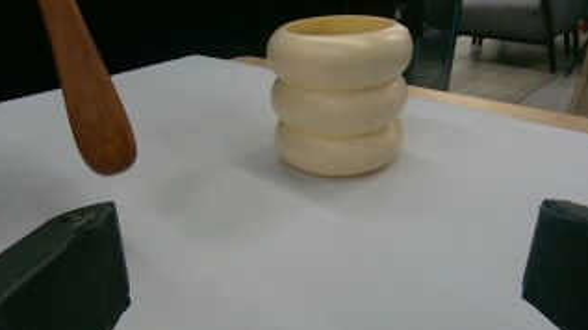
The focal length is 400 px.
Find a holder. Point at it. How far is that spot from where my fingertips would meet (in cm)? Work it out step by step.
Where the fingertips would meet: at (327, 246), depth ≈ 11.2 cm
Holder: at (340, 91), depth ≈ 26.7 cm
Ahead = object depth - fingertip depth = 26.7 - 11.2 = 15.5 cm
Right of the fingertips ≈ 2.1 cm
Down from the fingertips ≈ -9.3 cm
Total distance = √(ahead² + right² + down²) = √(15.5² + 2.1² + (-9.3)²) = 18.2 cm
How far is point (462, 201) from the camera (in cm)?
27.2
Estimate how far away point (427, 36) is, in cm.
155.9
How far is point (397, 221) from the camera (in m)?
0.256
